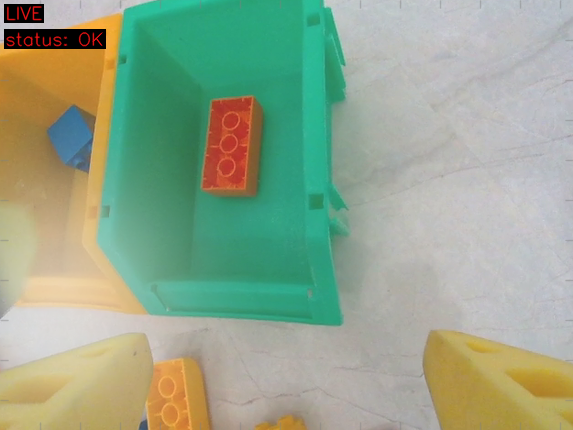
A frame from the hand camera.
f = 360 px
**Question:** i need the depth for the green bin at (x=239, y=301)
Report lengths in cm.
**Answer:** 19.7 centimetres

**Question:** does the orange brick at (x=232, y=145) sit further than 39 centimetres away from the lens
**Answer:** no

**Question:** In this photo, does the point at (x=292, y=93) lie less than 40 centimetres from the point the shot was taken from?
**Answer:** yes

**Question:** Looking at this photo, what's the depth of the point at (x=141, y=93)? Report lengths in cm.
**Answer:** 20.9 centimetres

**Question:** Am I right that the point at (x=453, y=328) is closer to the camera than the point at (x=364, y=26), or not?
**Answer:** yes

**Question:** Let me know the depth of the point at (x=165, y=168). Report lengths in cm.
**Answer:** 22.7 centimetres

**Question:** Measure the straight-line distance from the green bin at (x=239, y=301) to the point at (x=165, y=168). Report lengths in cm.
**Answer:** 9.7 centimetres

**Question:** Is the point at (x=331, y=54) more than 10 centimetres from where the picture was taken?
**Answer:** yes

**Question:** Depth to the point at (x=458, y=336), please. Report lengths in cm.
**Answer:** 8.5 centimetres

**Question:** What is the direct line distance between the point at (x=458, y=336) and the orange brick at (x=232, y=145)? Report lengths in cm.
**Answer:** 18.6 centimetres

